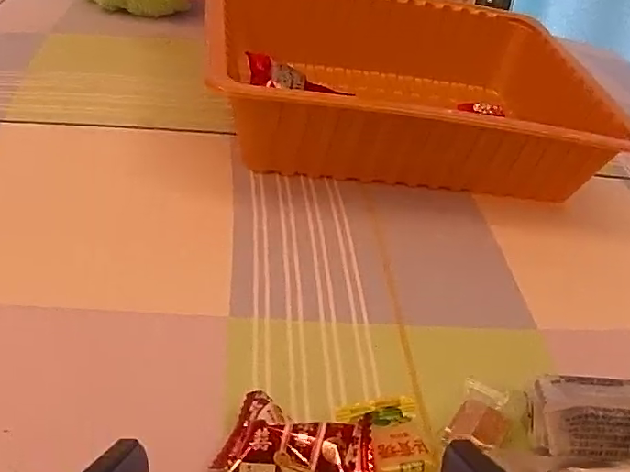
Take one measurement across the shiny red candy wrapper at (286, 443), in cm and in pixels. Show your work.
Real size ≈ 4.9 cm
Opposite edges: (232, 431), (374, 464)
Size in the image = √((374 − 232)² + (464 − 431)²) = 146 px
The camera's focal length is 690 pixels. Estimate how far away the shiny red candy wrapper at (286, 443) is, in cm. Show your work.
Distance from the camera = focal length × real size / size in the image = 690 × 4.9 / 146 = 23.2 cm
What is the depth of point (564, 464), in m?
0.228
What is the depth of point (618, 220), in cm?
42.2
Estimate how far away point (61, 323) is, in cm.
26.9
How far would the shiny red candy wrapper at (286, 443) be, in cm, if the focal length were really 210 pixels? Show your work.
Distance from the camera = focal length × real size / size in the image = 210 × 4.9 / 146 = 7.0 cm
